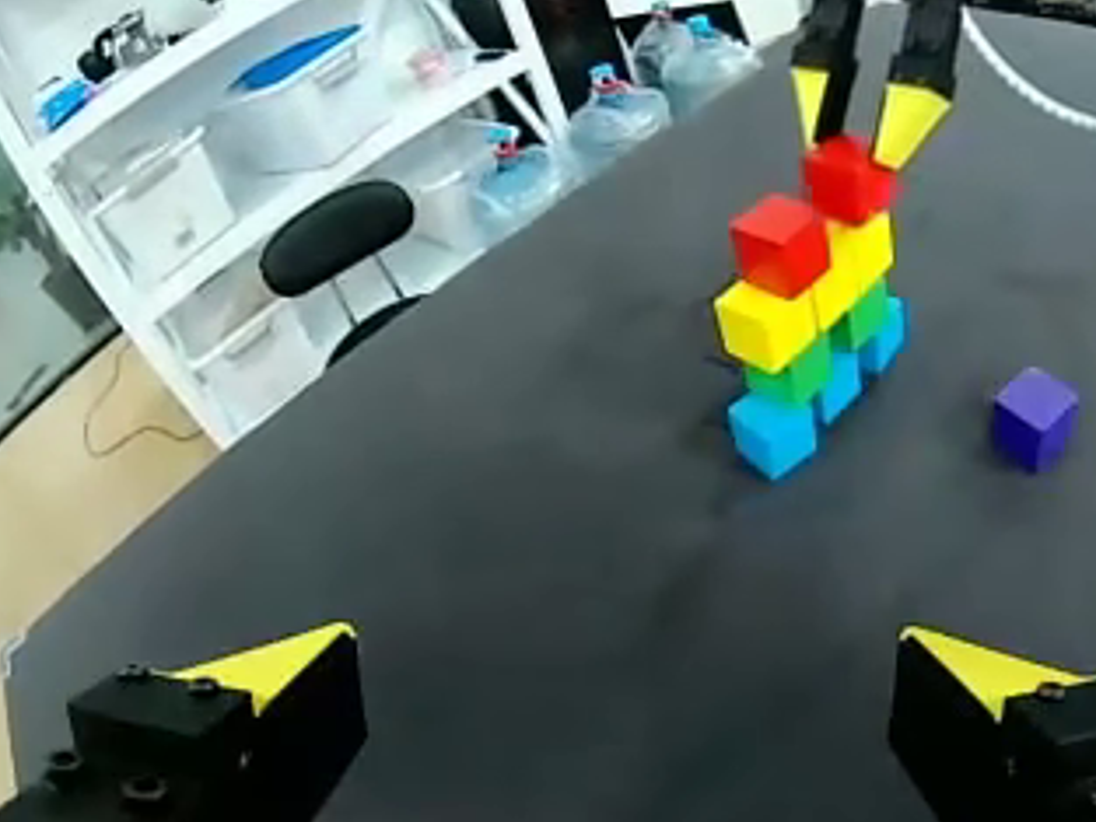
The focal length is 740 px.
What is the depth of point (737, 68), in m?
1.837
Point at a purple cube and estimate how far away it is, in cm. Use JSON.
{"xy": [1034, 414], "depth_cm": 29.3}
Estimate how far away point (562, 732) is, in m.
0.284
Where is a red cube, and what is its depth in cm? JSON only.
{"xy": [779, 232], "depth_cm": 29.4}
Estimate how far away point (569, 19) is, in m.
1.864
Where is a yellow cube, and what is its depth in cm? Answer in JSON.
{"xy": [765, 327], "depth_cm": 30.4}
